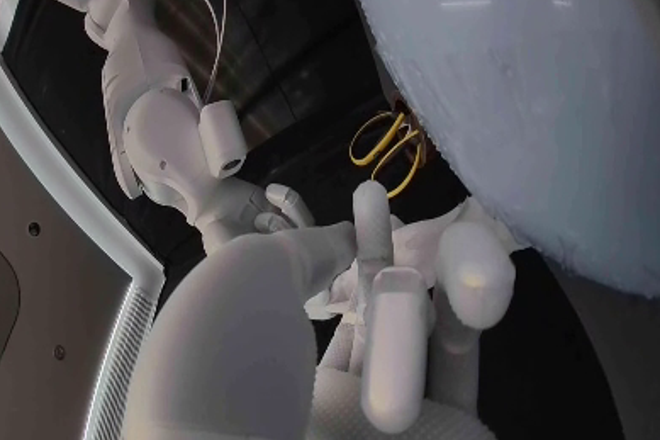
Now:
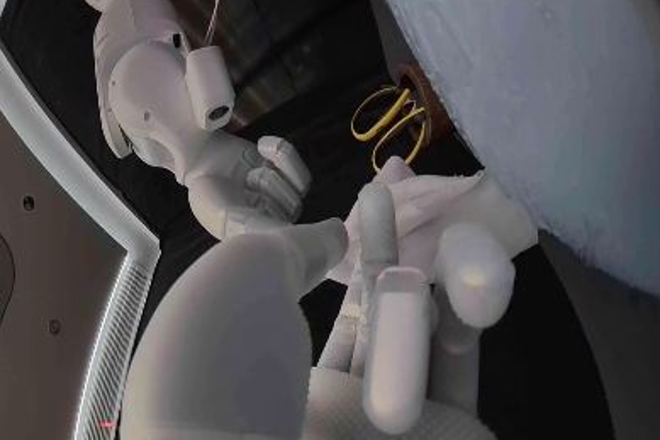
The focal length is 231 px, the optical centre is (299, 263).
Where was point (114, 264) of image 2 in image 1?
[119, 291]
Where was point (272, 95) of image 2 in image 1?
[272, 122]
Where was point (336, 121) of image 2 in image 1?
[335, 144]
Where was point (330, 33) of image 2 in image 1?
[326, 58]
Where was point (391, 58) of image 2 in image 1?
[385, 83]
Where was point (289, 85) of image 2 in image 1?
[288, 112]
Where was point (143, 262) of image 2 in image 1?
[148, 289]
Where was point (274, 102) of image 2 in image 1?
[274, 129]
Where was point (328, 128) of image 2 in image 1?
[328, 152]
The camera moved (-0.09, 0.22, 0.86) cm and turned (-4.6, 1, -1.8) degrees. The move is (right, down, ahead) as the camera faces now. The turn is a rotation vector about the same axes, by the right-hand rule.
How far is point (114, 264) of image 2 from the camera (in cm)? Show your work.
Same point in image 1: (119, 291)
Lens distortion: too large to triangulate
Depth ≈ 112.1 cm
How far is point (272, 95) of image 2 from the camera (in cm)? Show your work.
Same point in image 1: (272, 122)
Lens distortion: too large to triangulate
Depth ≈ 94.9 cm
